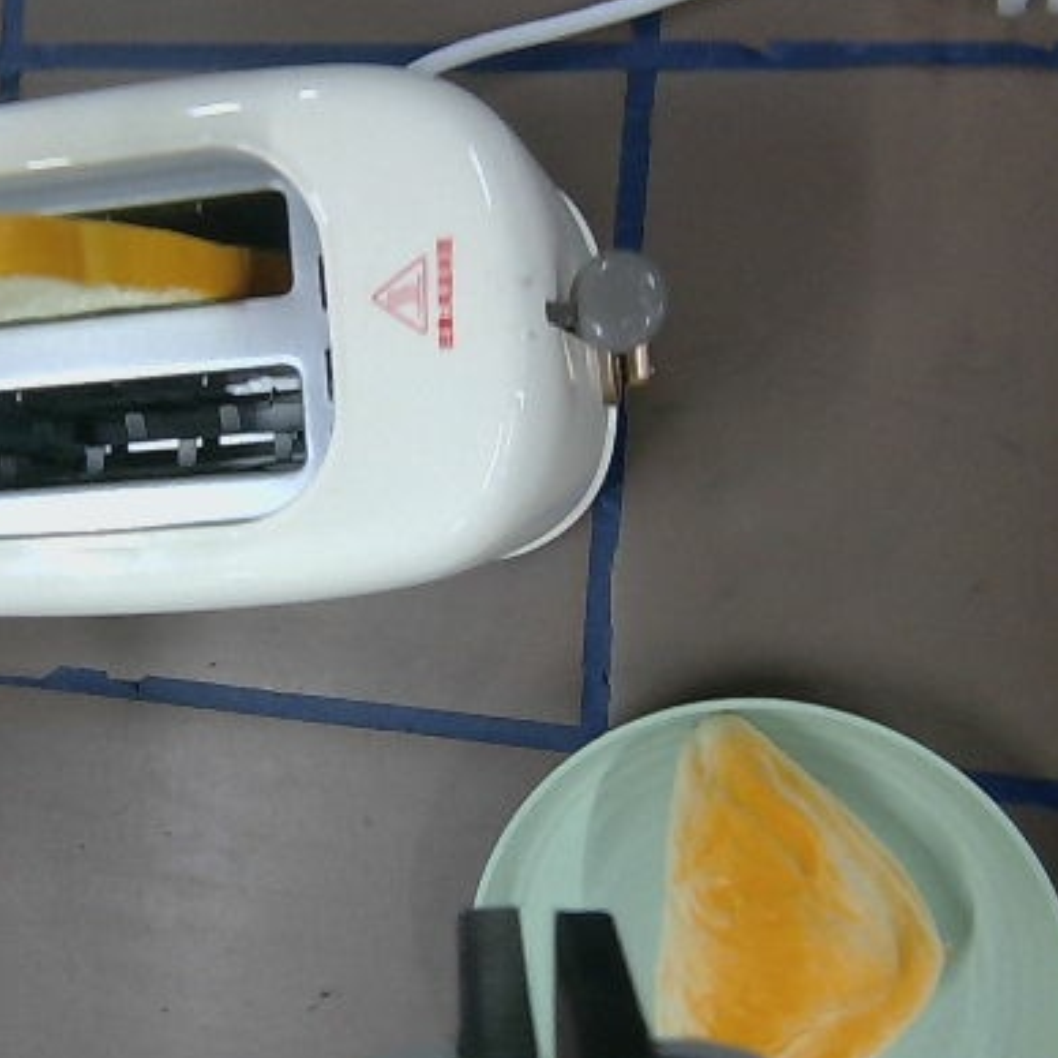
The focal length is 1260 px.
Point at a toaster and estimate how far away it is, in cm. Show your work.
Location: (448, 464)
Endpoints: (135, 85), (201, 610)
Span in the image = sqrt((201 - 135)^2 + (610 - 85)^2) = 529 px
Actual span ≈ 13.0 cm
Depth = focal length * actual span / span in the image = 1260 * 13.0 / 529 = 31.0 cm
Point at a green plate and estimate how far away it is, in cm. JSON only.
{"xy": [1013, 865], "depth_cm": 40.8}
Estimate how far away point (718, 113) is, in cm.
43.0
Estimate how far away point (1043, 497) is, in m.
0.41
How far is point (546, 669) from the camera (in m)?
0.45
